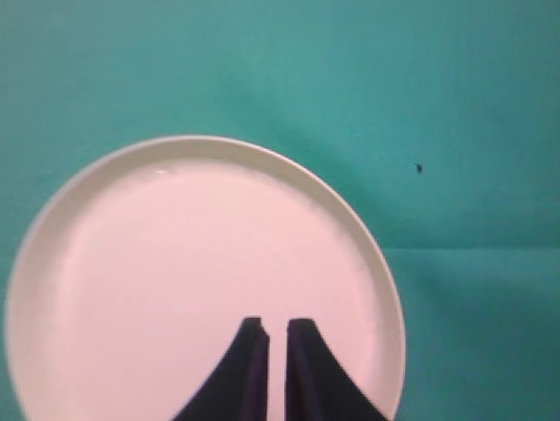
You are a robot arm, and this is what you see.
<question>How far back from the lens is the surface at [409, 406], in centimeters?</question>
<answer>approx. 25.7 cm</answer>
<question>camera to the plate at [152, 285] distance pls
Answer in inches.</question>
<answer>approx. 10.4 in</answer>
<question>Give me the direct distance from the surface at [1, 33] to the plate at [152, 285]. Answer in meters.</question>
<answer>approx. 0.150 m</answer>
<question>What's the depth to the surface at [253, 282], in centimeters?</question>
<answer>approx. 26.0 cm</answer>
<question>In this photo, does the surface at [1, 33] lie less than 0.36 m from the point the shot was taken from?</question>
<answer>yes</answer>
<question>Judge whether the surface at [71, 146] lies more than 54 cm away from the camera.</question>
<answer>no</answer>
